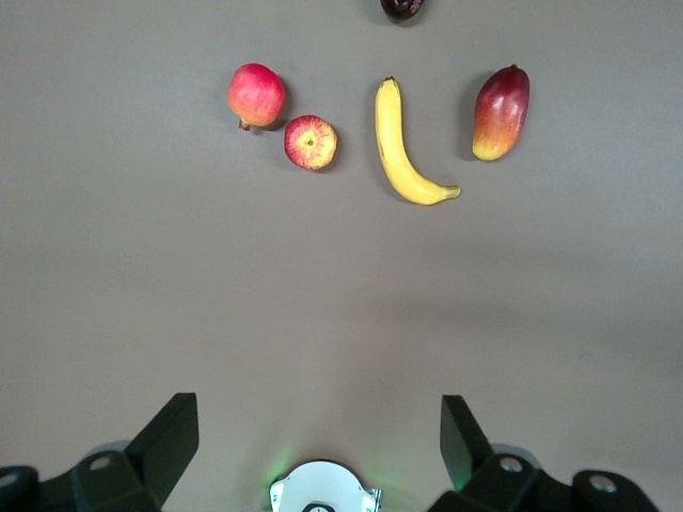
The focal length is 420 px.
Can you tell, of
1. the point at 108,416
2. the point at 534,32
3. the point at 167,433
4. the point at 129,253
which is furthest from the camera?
the point at 108,416

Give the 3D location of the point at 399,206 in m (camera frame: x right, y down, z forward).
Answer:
(0.082, -0.082, 0.624)

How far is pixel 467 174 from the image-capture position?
23.95 inches

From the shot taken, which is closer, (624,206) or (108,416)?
(624,206)

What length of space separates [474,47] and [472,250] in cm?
28.7

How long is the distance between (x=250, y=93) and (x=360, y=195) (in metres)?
0.21

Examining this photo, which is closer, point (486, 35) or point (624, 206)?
point (486, 35)

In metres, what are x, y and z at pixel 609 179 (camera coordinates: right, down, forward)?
(0.386, -0.118, 0.597)

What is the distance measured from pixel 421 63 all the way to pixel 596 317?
0.47 meters

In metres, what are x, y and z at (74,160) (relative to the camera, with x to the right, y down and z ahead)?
(-0.420, -0.155, 0.636)

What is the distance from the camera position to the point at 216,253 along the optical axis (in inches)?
25.83

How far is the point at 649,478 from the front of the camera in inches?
27.60

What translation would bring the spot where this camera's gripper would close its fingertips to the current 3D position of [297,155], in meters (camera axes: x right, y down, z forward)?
(-0.054, -0.204, 0.392)

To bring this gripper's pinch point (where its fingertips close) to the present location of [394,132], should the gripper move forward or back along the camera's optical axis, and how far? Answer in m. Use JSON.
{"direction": "forward", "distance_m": 0.402}

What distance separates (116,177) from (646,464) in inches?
38.90

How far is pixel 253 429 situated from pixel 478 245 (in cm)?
49.3

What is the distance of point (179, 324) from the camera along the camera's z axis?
68.7 cm

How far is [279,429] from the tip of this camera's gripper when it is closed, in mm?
612

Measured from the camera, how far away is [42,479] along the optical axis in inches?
30.35

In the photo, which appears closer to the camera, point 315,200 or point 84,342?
point 315,200

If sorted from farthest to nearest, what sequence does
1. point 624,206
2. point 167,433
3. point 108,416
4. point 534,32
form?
1. point 108,416
2. point 624,206
3. point 534,32
4. point 167,433

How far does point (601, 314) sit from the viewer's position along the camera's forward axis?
642 millimetres

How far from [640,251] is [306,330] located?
52.7cm

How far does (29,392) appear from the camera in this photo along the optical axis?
0.73 m

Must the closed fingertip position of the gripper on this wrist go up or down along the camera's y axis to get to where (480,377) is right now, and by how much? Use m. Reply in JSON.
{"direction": "down", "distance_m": 0.129}

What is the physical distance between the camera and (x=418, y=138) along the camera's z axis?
60.1 centimetres

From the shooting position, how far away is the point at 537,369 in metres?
0.67
